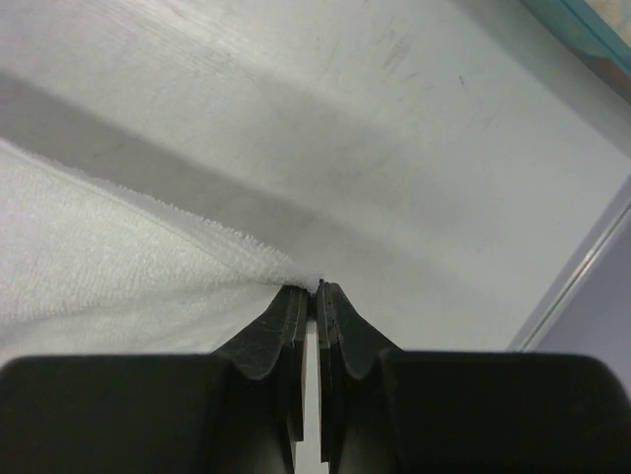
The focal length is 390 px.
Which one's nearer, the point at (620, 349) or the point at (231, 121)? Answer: The point at (231, 121).
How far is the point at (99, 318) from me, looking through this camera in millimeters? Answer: That's 191 millimeters.
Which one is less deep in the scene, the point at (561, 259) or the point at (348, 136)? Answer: the point at (348, 136)
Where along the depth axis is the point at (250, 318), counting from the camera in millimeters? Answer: I'd estimate 188 millimeters.
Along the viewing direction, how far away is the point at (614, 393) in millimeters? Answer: Around 31 millimeters.
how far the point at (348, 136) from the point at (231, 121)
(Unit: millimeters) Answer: roughly 87 millimeters
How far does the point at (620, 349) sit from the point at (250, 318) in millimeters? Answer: Close to 348 millimeters.
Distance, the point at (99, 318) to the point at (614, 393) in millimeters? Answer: Around 208 millimeters, point to point.
